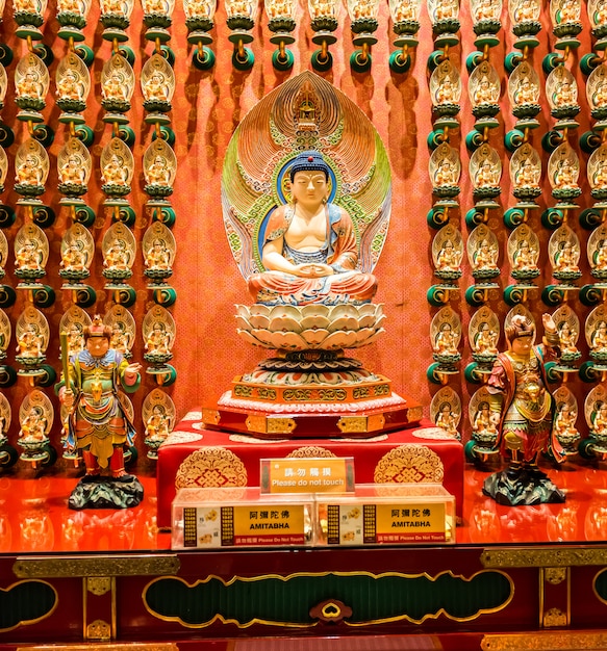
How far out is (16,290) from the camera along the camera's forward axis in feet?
11.6

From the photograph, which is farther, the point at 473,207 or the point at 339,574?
the point at 473,207

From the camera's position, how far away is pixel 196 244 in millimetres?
3670

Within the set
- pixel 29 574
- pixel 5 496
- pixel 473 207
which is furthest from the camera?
pixel 473 207

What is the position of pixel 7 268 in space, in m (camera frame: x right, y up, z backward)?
(-1.49, 0.29, -3.59)

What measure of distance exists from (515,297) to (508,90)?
3.52ft

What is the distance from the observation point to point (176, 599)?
7.91ft

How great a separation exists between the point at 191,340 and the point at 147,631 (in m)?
1.60

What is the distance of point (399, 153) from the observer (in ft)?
12.1

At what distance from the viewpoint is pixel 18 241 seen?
3400mm

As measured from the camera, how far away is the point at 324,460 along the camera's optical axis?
2.54m

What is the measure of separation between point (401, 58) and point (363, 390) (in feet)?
5.84

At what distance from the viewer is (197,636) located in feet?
7.77

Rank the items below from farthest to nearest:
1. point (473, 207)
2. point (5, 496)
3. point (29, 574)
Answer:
1. point (473, 207)
2. point (5, 496)
3. point (29, 574)

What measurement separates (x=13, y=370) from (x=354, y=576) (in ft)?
6.56

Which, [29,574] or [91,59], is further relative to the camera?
[91,59]

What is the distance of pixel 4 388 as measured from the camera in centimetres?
354

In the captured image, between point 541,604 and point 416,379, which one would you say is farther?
point 416,379

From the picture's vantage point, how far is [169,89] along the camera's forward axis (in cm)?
348

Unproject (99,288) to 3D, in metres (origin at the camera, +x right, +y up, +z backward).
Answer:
(-1.04, 0.19, -3.61)

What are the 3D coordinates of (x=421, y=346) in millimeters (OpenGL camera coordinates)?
(614, -111, -3713)

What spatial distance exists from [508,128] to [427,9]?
74 cm

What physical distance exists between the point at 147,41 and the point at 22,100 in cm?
71
